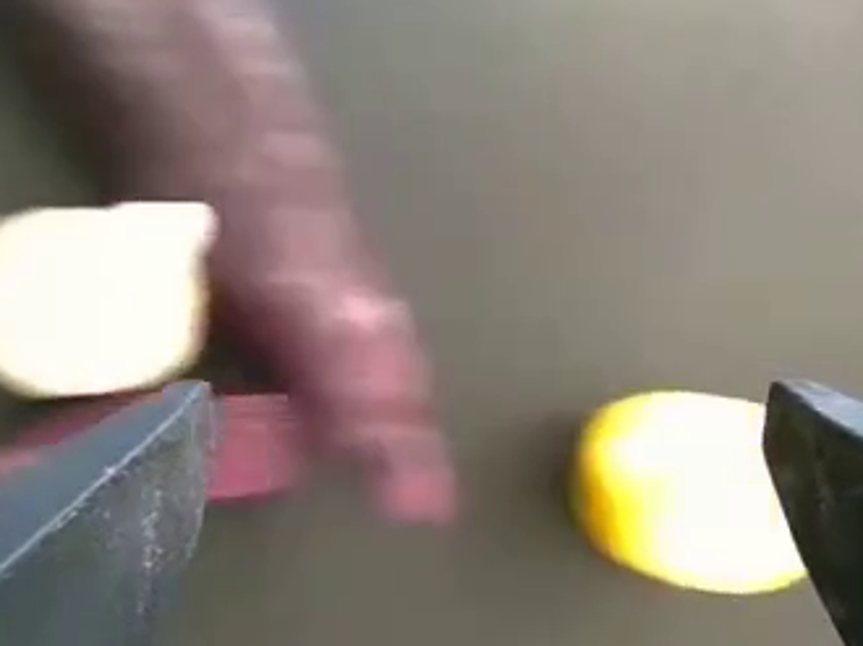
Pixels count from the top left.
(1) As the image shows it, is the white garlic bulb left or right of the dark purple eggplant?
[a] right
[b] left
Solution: b
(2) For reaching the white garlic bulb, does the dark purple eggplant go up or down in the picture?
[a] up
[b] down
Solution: b
